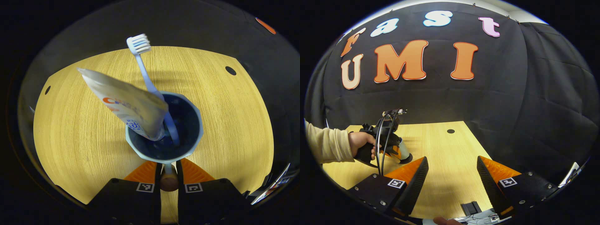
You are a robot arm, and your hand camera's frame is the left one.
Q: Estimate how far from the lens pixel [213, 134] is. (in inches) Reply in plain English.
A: In this image, the depth of pixel [213, 134] is roughly 6.4 inches.
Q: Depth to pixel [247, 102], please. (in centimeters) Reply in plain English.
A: The distance from the camera to pixel [247, 102] is 18.1 centimeters.
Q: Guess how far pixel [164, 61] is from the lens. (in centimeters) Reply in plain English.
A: The camera sees pixel [164, 61] at a depth of 23.7 centimeters.
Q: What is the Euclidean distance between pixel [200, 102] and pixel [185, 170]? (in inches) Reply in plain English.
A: Measured point to point, pixel [200, 102] and pixel [185, 170] are 6.2 inches apart.
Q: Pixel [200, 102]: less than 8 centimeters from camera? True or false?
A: False
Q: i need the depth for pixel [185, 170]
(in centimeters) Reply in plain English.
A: The range from the camera to pixel [185, 170] is 8.7 centimeters.
